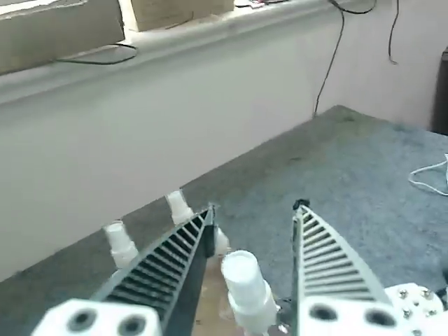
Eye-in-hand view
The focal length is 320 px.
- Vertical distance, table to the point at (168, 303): 26.4 centimeters
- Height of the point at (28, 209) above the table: 8.8 centimeters
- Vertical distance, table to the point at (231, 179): 0.0 centimeters
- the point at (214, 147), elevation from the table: 4.5 centimeters
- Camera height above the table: 34.0 centimeters
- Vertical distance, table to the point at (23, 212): 8.6 centimeters
